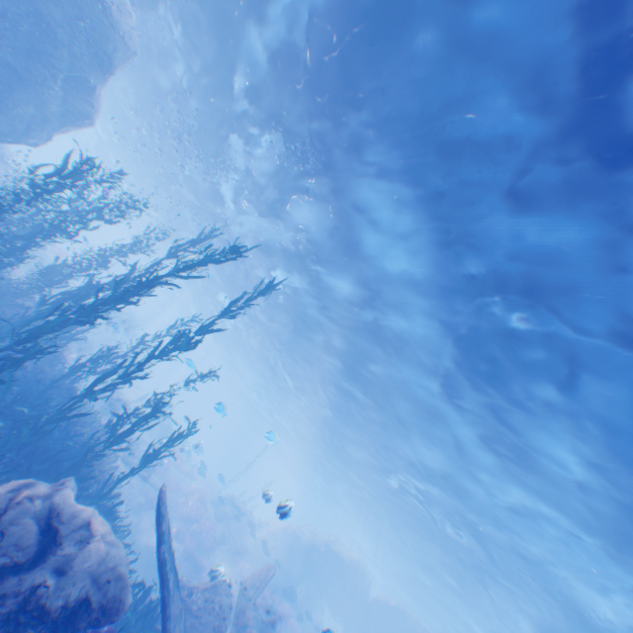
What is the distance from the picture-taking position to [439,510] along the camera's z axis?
19797 millimetres

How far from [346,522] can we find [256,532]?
825 inches

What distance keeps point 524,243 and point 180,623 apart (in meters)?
13.4

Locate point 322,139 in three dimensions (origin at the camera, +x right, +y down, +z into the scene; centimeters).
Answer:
(24, -648, 1162)

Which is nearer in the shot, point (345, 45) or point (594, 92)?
point (594, 92)

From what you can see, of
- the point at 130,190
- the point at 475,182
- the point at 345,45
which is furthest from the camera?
the point at 130,190

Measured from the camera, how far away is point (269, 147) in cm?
1416

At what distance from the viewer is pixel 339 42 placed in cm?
927

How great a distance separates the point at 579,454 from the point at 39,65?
2223cm

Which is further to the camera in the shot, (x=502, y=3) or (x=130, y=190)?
(x=130, y=190)

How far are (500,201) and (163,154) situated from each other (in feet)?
80.5

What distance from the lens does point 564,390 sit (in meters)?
9.55

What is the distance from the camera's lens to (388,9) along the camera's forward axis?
791 centimetres

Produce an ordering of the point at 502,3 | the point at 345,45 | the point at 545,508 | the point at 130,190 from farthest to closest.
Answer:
the point at 130,190
the point at 545,508
the point at 345,45
the point at 502,3

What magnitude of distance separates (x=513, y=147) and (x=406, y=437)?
1534 centimetres

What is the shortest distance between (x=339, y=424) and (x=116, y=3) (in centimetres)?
2587

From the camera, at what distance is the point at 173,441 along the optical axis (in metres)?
10.2

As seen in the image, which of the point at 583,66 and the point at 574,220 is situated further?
the point at 574,220

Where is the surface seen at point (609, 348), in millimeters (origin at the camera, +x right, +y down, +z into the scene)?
(7478, 820, 8070)

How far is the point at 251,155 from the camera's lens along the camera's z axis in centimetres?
1549

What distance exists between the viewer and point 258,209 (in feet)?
57.7

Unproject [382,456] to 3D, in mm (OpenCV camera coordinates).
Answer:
(4601, 9790, 22141)

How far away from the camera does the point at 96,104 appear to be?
12.6 metres
